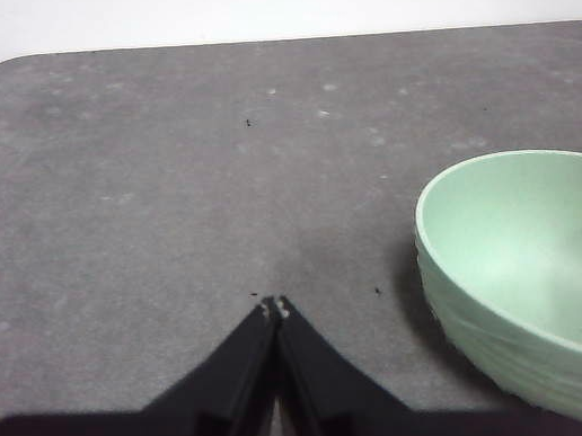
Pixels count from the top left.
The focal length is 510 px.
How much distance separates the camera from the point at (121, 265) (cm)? Around 33.7 cm.
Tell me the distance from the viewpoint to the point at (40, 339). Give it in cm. 28.5 cm.
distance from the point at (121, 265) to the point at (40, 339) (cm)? About 7.0 cm, straight-line.
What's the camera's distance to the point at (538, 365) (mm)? That's 191 mm.
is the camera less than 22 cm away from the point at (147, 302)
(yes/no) no
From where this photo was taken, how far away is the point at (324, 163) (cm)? Roughly 44.2 cm.
